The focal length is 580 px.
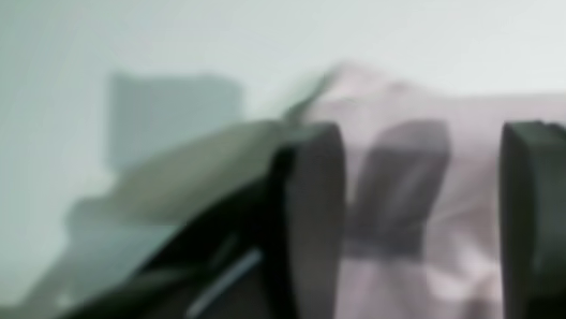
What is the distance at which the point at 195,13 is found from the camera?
0.23m

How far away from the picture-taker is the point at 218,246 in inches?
3.50

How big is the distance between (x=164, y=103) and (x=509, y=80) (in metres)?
0.12

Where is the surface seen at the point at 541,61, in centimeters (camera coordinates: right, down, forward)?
(9.6, -3.7, 20.5)

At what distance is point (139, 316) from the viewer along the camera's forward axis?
0.244ft

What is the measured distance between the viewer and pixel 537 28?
0.685 feet

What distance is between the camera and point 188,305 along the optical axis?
8.0cm

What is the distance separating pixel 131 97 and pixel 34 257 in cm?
6.2

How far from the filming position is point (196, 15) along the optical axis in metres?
0.23

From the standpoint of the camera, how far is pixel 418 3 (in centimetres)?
21.9

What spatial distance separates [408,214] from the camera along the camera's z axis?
19.6 centimetres

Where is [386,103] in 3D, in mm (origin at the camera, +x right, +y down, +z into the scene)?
(38, -20, 210)

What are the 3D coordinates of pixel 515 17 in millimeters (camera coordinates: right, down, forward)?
(87, -54, 211)

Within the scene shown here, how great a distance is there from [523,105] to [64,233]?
0.537 feet

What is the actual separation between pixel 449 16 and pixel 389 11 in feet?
0.07

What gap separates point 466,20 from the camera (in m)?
0.21
